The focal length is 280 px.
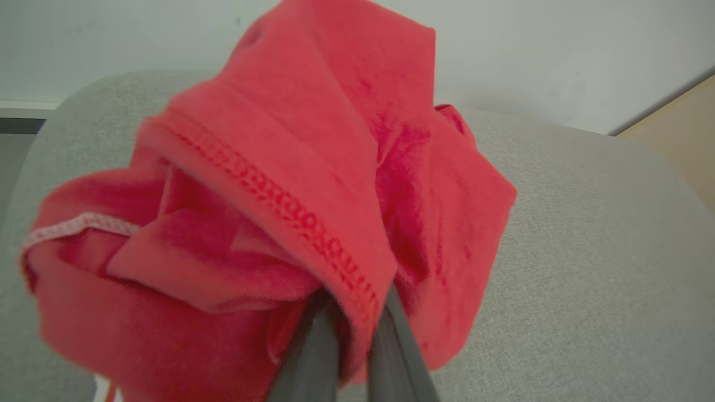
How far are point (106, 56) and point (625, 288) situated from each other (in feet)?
2.101

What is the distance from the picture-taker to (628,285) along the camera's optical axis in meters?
0.215

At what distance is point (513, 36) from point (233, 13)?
41.5cm

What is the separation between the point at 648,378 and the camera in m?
0.168

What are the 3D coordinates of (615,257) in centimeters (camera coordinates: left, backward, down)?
(-22.5, -22.7, 2.9)

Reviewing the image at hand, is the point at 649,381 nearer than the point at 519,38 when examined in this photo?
Yes

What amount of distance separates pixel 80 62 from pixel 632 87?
0.990m

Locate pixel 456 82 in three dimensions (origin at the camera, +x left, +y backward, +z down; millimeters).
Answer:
(-183, -492, -257)

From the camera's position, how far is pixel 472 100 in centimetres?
52.9

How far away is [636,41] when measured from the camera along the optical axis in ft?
1.463

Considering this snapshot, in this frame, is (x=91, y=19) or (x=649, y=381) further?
(x=91, y=19)

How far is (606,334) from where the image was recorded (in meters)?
0.188

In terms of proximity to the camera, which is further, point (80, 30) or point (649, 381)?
point (80, 30)

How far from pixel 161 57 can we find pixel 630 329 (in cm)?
59.6

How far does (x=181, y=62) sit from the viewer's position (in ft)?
1.250

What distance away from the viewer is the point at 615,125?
0.651m

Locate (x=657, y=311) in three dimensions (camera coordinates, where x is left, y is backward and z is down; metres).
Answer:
(-0.239, -0.201, 0.069)

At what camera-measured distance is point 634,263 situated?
229mm

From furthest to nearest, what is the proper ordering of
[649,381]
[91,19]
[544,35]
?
1. [544,35]
2. [91,19]
3. [649,381]

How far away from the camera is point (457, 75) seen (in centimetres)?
47.7

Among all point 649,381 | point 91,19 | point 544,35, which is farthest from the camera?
point 544,35

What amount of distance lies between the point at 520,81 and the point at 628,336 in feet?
1.597

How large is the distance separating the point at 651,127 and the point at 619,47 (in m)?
0.337
